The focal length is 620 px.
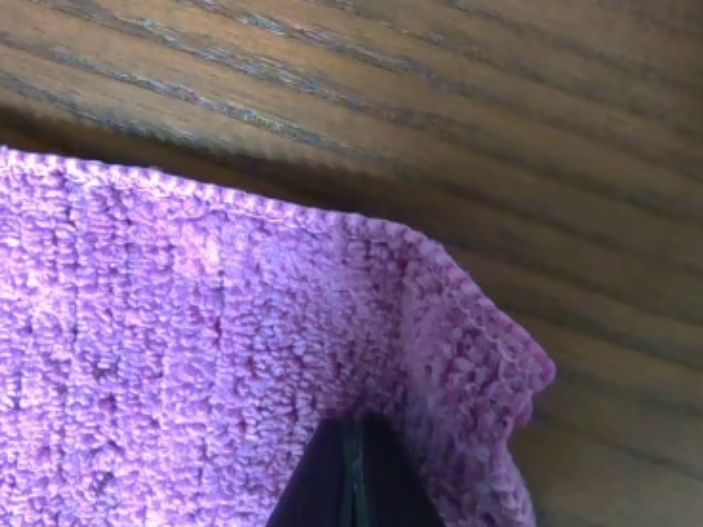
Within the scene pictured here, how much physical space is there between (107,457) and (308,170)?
56 mm

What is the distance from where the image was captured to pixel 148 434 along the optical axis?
0.098 metres

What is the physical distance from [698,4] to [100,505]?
0.387 feet

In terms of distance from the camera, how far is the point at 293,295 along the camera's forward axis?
0.093 m

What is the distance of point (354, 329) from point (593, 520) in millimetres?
49

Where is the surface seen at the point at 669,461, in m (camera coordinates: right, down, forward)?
(0.049, 0.030, 0.097)

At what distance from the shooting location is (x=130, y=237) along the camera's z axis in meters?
0.092

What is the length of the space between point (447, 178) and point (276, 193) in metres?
0.026

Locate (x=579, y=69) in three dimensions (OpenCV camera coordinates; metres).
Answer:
(0.033, -0.028, 0.087)

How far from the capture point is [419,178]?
0.091 m

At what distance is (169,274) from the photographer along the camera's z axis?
0.093 meters

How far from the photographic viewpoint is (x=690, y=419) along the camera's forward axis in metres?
0.095

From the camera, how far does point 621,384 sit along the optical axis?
9.5 cm

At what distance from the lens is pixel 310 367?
0.095 metres

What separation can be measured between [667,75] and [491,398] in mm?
52

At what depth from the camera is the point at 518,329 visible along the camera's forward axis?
0.284 feet

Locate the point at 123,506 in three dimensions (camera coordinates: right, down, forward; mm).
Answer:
(-37, 39, 101)

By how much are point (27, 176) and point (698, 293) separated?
0.101m
